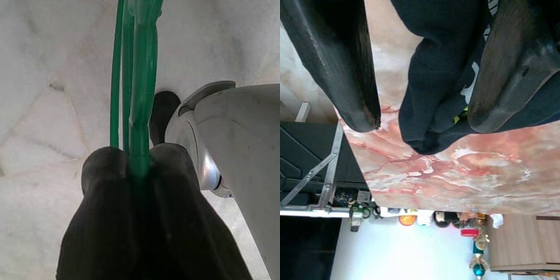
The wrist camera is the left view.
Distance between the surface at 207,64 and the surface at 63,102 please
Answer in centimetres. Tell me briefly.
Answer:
Around 29.8 centimetres, point to point.
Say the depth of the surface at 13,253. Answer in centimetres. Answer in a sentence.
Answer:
I'd say 65.8 centimetres.
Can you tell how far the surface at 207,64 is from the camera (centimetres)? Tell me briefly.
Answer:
Estimated at 59.0 centimetres.
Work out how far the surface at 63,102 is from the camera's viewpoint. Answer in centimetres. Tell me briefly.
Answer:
Close to 59.8 centimetres.
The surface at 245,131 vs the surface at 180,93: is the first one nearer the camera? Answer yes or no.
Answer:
yes
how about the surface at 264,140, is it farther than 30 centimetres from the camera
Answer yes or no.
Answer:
no
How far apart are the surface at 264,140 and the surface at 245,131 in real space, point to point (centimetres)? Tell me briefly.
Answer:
Straight line: 2.2 centimetres.
